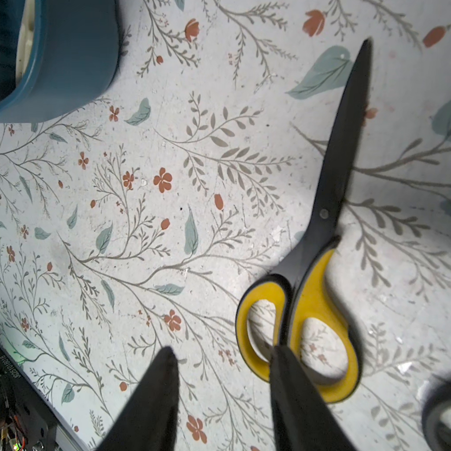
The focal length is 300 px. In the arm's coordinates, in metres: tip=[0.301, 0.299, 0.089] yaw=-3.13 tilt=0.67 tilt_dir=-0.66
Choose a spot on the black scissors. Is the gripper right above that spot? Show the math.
Black scissors: at (291, 287)
Where the gripper would land: (298, 290)
Gap right in the image: about -0.007 m
Gap up in the image: about -0.002 m
Image right, in the arm's axes = (cos(yaw), sin(yaw)) = (cos(-3.13), sin(-3.13)) = (-1.000, -0.012)
Image up, in the arm's axes = (-sin(yaw), cos(yaw)) = (0.012, -1.000)
Move = gap right * image right + gap up * image up = -0.007 * (-1.000, -0.012) + (-0.002) * (0.012, -1.000) = (0.007, 0.002) m
New position = tip + move = (0.301, 0.299) + (0.007, 0.002) = (0.308, 0.301) m
Length of the move = sqrt(0.007^2 + 0.002^2) = 0.007 m
Lined up (within 0.02 m)? 0.007 < 0.02, so yes
